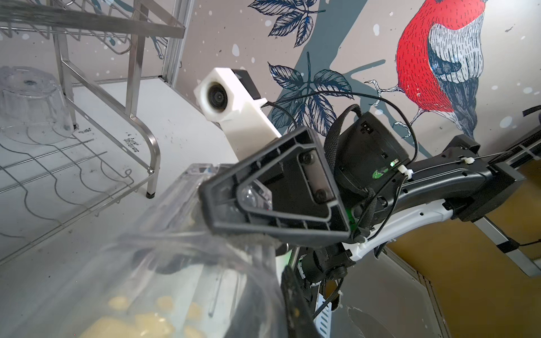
At what distance from the camera does the surface at [241, 298] appear in centimeters? No need to be exact. Just the number. -> 6
Check whether the surface at [369, 171] lies at a greater depth than the surface at [61, 146]. -> no
Depth of the surface at [301, 66] from the viewer in centimeters? No need to be exact. Just the number. -> 59
Which is the closer of the two, the surface at [217, 42] or the surface at [70, 233]? -> surface at [70, 233]
